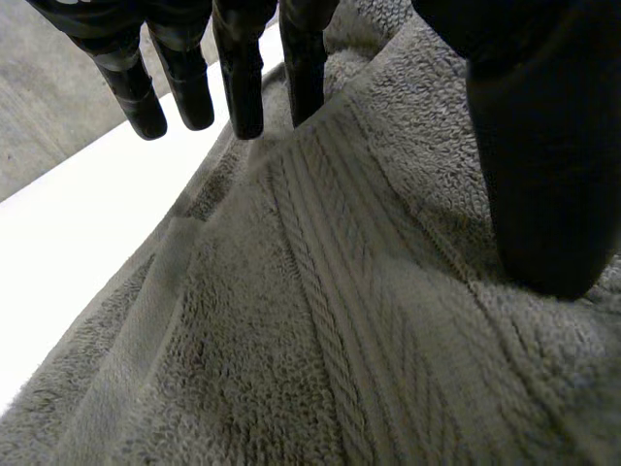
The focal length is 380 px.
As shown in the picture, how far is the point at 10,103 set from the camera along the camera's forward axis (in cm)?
46.7

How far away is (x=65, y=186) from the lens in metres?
0.439

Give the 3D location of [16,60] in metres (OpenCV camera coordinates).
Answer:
(-0.363, -0.216, 0.465)

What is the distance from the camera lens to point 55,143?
50.7 cm

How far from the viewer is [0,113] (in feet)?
1.516

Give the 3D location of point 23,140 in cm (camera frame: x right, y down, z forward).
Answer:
(-36.7, -12.3, 48.2)

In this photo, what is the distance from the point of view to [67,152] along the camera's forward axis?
0.518 meters

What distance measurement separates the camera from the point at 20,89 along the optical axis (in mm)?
472

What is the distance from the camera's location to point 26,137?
1.587 feet

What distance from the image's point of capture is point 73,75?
51.0 cm

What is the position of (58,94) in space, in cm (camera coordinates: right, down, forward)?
(-33.6, -18.8, 50.1)

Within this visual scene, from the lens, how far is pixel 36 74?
48.1 centimetres
